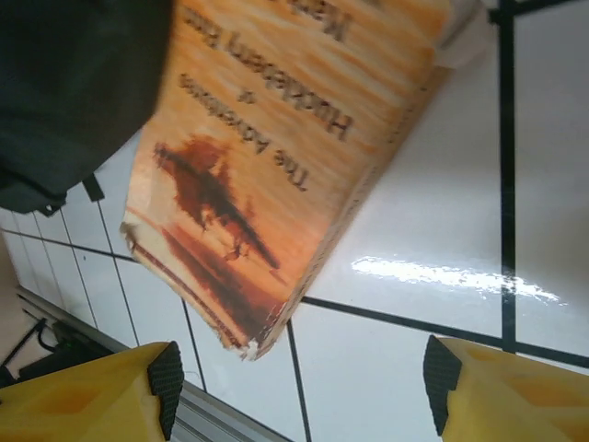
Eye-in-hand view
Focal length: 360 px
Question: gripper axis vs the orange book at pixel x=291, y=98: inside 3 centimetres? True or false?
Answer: false

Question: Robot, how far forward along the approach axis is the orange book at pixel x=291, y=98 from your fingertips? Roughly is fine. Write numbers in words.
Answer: six centimetres

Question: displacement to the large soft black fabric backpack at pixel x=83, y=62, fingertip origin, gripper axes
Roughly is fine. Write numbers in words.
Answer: nine centimetres to the left, seven centimetres up, nine centimetres forward

